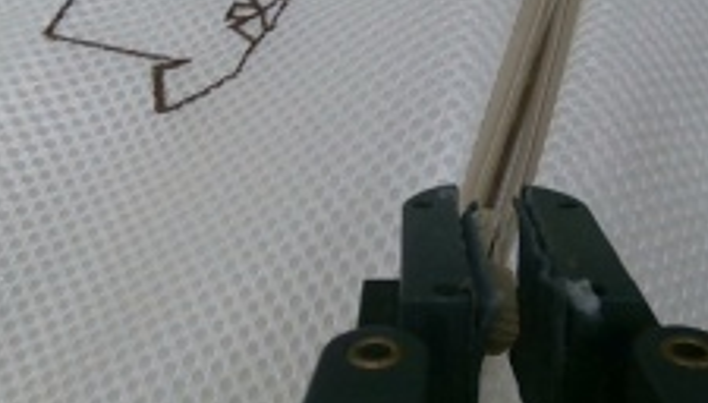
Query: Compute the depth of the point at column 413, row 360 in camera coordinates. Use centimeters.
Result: approximately 7.0 cm
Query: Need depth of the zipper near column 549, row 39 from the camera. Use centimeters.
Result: approximately 19.0 cm
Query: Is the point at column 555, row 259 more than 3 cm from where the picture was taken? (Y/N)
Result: Y
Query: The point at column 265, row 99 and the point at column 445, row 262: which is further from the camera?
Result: the point at column 265, row 99
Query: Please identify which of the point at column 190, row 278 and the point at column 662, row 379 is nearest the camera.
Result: the point at column 662, row 379
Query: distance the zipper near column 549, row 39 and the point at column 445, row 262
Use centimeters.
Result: approximately 12.5 cm
